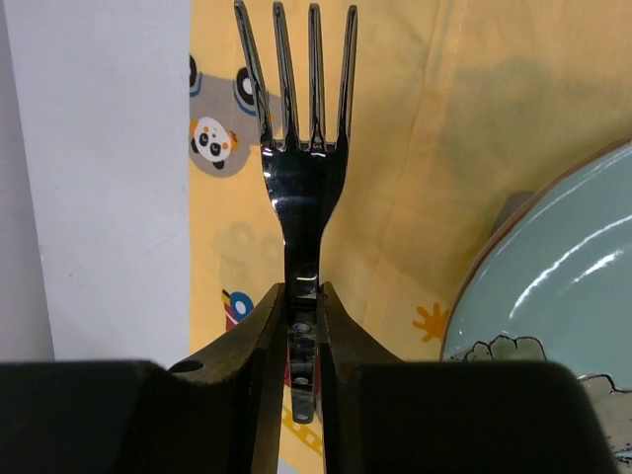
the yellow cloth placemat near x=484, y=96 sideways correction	right by 6.0 cm
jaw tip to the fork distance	5.0 cm
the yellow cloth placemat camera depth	12.8 cm
